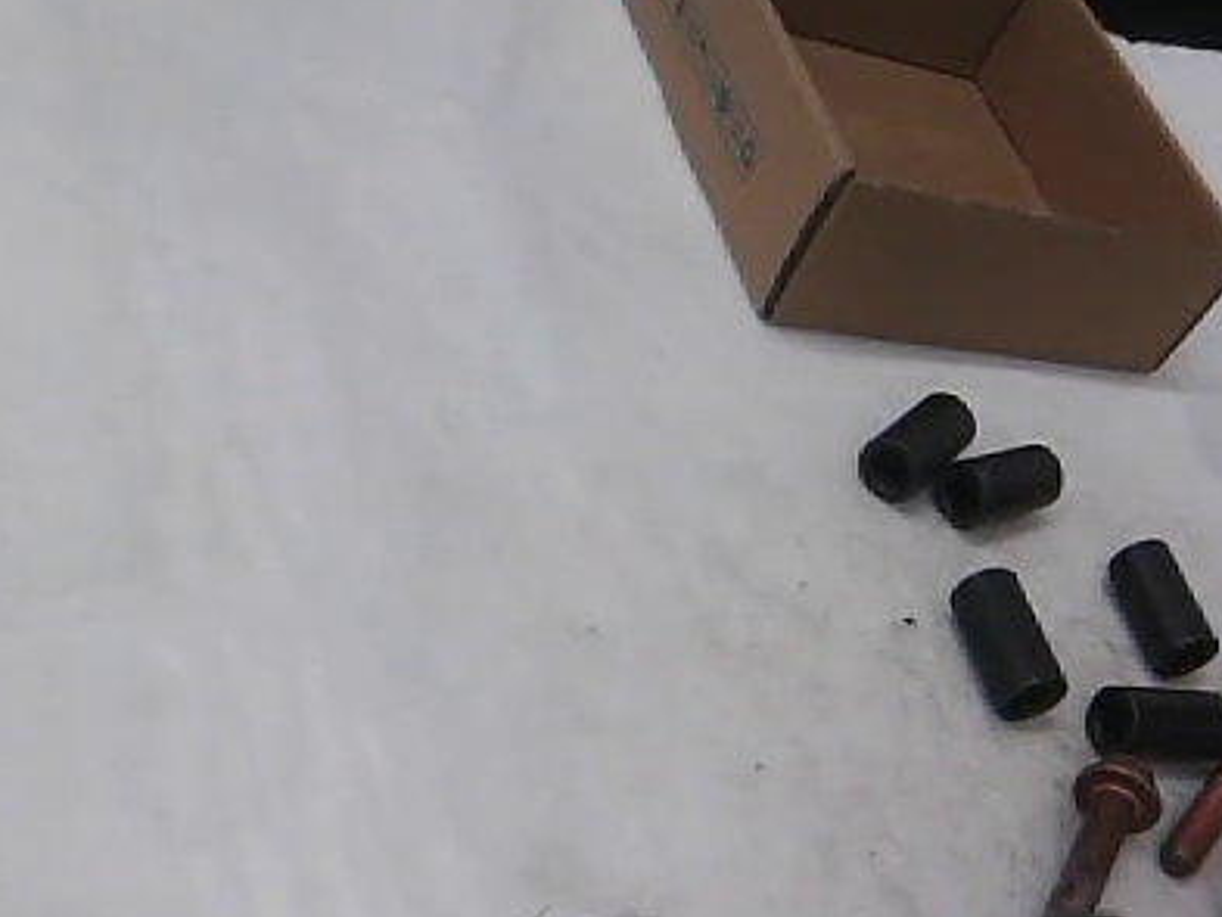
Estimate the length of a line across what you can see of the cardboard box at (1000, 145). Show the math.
True size ~ 16.1 cm
Opposite edges: (666, 101), (1197, 171)
Size in the image = sqrt((1197 - 666)**2 + (171 - 101)**2) = 536 px
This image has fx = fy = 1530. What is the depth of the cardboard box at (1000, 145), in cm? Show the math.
Distance from the camera = focal length * true size / size in the image = 1530 * 16.1 / 536 = 46.0 cm
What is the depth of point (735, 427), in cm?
37.7
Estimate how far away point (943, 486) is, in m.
0.392
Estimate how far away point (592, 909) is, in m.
0.274
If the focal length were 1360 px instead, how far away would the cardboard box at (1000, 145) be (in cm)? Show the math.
Distance from the camera = focal length * true size / size in the image = 1360 * 16.1 / 536 = 40.9 cm
